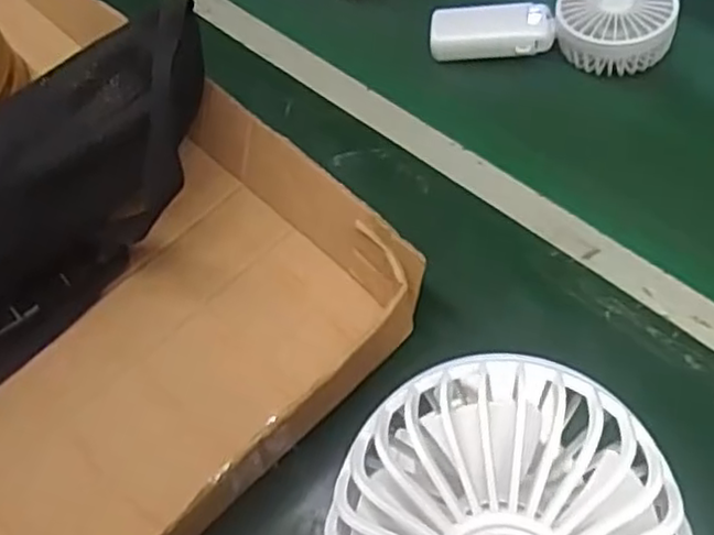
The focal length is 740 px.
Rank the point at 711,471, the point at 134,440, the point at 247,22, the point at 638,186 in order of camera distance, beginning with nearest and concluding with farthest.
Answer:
the point at 711,471 < the point at 134,440 < the point at 638,186 < the point at 247,22

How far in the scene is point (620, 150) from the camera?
52.0cm

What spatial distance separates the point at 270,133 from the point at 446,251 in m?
0.135

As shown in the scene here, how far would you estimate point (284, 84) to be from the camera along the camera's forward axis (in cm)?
56.9

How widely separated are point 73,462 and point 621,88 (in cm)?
44.0

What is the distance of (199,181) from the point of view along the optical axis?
525mm

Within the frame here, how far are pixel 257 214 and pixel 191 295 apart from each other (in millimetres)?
69

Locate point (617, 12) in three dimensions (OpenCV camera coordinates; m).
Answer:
(0.192, -0.188, 0.522)

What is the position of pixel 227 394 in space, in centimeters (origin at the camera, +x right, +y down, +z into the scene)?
(-7.2, 7.1, 43.5)

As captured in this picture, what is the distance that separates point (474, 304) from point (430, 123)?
16.7 cm

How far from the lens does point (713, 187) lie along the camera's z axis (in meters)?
0.499

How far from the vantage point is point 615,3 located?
527 mm

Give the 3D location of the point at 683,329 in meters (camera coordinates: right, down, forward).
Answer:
(0.187, 0.035, 0.416)

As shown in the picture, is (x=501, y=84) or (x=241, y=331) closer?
(x=241, y=331)

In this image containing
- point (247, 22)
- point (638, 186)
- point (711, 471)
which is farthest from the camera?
point (247, 22)

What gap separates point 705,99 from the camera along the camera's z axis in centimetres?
51.8

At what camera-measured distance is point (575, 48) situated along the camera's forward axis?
53.2 cm

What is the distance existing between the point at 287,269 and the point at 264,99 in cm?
15.2

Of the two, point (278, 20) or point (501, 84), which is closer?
point (501, 84)

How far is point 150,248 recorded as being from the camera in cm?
50.1

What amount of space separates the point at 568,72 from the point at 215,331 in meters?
0.321

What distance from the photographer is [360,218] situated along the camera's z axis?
0.425m
